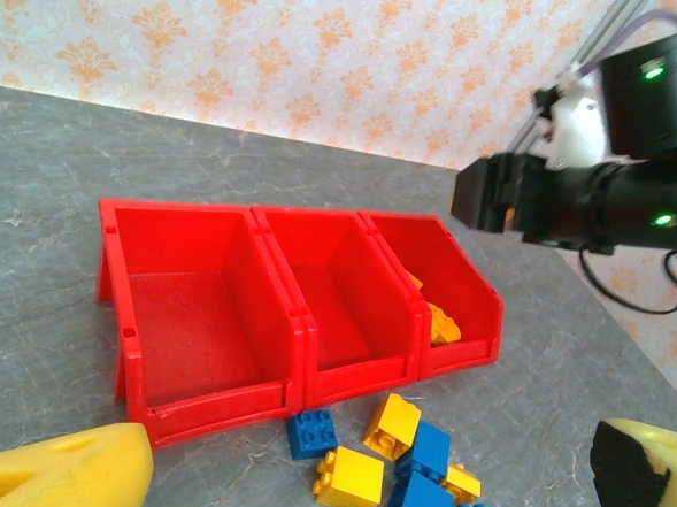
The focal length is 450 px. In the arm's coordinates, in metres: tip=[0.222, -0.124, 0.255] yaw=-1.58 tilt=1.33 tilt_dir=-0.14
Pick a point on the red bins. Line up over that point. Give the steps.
Red bins: at (259, 215)
Spot straight below the gripper: below the image
Error right in the image ≈ -0.025 m
Error up in the image ≈ 0.288 m
Image right, in the arm's axes = (cos(yaw), sin(yaw)) = (cos(-1.58), sin(-1.58)) = (-0.009, -1.000)
Image up, in the arm's axes = (-sin(yaw), cos(yaw)) = (1.000, -0.009)
Move = error right × image right + error up × image up = -0.025 × (-0.009, -1.000) + 0.288 × (1.000, -0.009) = (0.288, 0.022) m
New position = tip + move = (0.222, -0.124) + (0.288, 0.022) = (0.510, -0.102) m
Length of the move = √(0.288² + 0.022²) = 0.289 m
Lined up before the move (within 0.02 m)? 0.289 ≥ 0.02, so no
